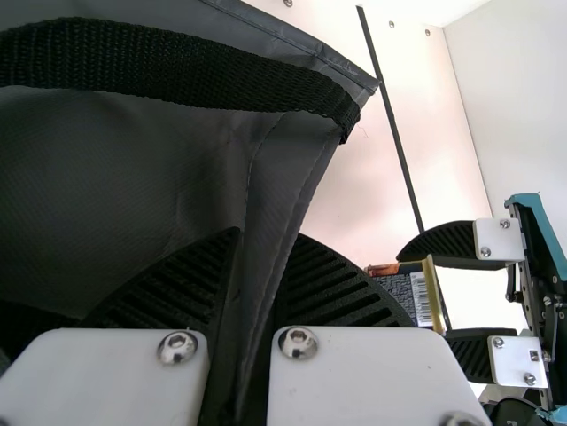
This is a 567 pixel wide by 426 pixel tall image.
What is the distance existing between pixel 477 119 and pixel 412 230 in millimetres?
349

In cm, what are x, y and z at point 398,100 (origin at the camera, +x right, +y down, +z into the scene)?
(19.3, -18.0, 58.0)

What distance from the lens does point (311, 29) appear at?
47.2 cm

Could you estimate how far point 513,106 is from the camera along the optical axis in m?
0.670

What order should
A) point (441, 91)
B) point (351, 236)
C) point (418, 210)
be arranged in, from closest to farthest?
1. point (351, 236)
2. point (418, 210)
3. point (441, 91)

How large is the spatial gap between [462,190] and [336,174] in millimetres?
357

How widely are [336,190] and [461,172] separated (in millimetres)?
371

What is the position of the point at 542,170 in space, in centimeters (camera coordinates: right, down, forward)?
(49.9, -7.1, 65.9)

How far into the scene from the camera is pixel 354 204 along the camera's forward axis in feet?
1.552

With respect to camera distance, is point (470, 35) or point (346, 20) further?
point (470, 35)

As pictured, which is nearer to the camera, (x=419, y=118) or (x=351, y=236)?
(x=351, y=236)

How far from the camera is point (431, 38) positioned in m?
0.690

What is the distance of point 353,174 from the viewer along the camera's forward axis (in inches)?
18.95

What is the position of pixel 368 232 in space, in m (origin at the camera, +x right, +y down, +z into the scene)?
(0.119, 0.035, 0.483)

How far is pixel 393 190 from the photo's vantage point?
1.752ft

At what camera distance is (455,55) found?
726 millimetres

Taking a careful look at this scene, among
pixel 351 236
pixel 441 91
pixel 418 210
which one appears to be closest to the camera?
pixel 351 236

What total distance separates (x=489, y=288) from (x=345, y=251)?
42.6cm

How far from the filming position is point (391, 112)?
1.847ft

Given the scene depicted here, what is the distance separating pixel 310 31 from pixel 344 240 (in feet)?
0.944

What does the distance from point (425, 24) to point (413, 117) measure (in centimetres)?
23.2

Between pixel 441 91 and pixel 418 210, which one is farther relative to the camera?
pixel 441 91

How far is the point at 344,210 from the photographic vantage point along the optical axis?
1.503 ft
